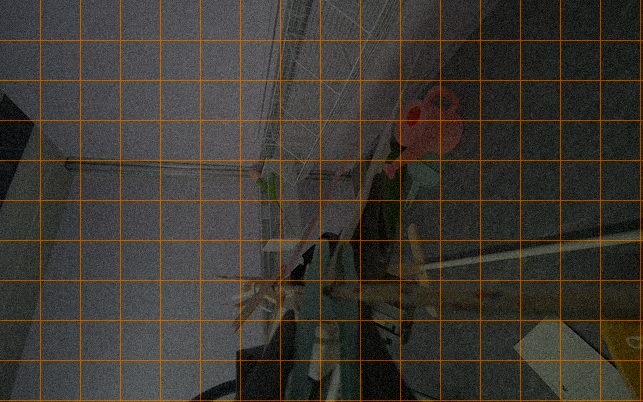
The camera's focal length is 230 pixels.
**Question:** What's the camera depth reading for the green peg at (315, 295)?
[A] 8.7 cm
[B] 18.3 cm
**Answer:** [A]

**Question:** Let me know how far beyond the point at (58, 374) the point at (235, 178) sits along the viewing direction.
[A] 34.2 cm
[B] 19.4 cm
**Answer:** [A]

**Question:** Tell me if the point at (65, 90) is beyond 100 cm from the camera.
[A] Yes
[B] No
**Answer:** [B]

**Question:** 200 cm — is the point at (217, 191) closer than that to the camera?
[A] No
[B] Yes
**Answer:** [B]

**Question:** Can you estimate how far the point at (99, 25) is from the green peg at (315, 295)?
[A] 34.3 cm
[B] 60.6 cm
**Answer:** [B]

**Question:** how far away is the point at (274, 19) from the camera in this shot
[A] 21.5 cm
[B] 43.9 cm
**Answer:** [B]

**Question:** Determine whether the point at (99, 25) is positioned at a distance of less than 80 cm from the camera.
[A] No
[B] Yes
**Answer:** [B]

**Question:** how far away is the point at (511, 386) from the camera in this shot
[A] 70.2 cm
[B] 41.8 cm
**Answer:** [B]

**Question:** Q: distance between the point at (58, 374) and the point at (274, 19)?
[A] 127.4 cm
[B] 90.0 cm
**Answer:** [B]

